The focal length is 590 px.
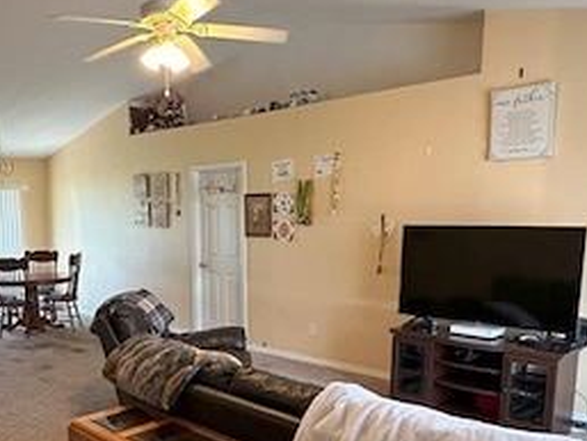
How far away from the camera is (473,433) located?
1.59 m

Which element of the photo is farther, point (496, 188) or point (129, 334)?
point (496, 188)

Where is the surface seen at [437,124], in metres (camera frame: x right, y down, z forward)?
(0.99, -0.66, 4.79)

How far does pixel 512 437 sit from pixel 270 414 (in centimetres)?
68

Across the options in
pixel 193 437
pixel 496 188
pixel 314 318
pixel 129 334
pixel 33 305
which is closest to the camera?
pixel 193 437

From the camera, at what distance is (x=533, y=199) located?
173 inches

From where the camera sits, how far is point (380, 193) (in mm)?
5086

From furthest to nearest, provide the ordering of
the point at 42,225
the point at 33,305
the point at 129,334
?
the point at 42,225 > the point at 33,305 > the point at 129,334

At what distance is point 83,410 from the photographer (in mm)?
4011

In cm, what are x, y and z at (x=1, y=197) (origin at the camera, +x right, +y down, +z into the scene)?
(-432, -34, 820)

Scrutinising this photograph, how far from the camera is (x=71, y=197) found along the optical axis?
27.0ft

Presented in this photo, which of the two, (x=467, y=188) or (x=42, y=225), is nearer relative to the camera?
(x=467, y=188)

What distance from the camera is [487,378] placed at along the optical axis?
404 centimetres

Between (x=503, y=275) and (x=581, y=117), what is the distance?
108cm

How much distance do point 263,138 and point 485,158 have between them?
207cm

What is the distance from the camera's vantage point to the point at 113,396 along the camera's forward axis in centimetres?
436

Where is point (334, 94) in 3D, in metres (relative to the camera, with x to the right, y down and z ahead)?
(0.29, -1.06, 5.62)

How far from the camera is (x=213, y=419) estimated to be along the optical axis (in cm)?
201

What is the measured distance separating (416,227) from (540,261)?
79 cm

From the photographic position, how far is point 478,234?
4186 millimetres

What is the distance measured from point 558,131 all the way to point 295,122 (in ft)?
6.98

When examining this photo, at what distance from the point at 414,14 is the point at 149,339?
339 centimetres
